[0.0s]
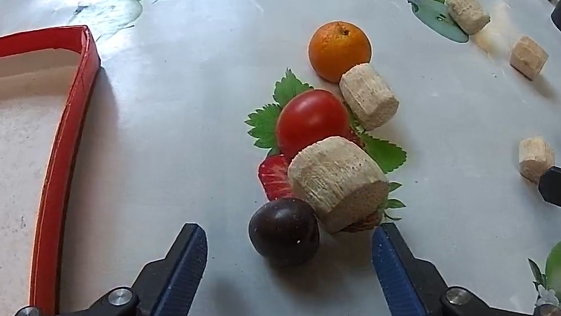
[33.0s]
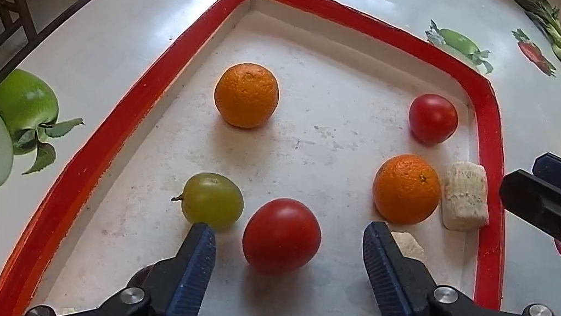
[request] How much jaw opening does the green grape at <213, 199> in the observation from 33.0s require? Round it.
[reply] Roughly 3 cm
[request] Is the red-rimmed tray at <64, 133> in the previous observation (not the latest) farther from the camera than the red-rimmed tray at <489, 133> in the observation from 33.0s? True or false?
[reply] False
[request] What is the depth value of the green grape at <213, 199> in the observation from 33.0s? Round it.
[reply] Roughly 14 cm
